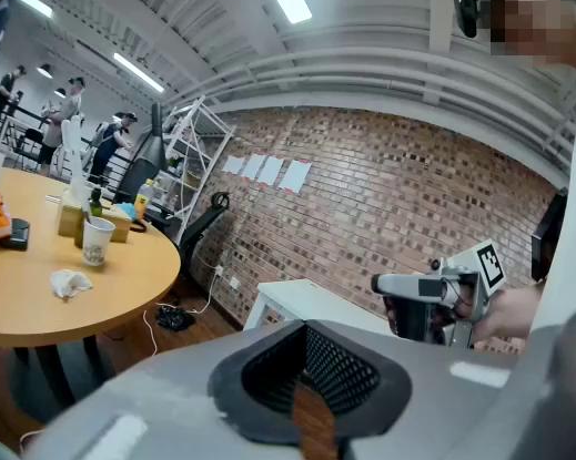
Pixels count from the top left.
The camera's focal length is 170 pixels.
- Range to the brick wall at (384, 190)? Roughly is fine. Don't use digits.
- One hundred twelve centimetres
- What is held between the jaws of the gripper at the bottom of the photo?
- Nothing
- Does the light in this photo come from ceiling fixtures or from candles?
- Ceiling fixtures
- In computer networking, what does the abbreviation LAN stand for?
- Local area network
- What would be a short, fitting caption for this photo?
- Gripper's view of a brick-walled workspace
